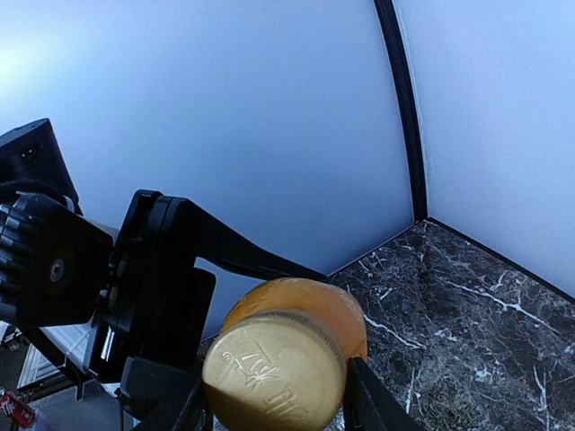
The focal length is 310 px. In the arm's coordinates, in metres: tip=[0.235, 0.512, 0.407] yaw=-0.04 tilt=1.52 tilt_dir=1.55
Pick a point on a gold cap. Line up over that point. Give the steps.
Gold cap: at (274, 370)
Where the gripper would land: (280, 372)
Error right in the image ≈ 0.004 m
Error up in the image ≈ -0.012 m
Image right, in the arm's axes = (cos(yaw), sin(yaw)) = (cos(-0.04), sin(-0.04)) = (0.999, -0.040)
Image up, in the arm's axes = (-sin(yaw), cos(yaw)) = (0.040, 0.999)
Move = error right × image right + error up × image up = 0.004 × (0.999, -0.040) + (-0.012) × (0.040, 0.999) = (0.004, -0.012) m
Goal = tip + move = (0.235, 0.512) + (0.004, -0.012) = (0.239, 0.500) m
Distance to move = √(0.004² + (-0.012)²) = 0.013 m
Already lined up (within 0.02 m)? 0.013 < 0.02, so yes
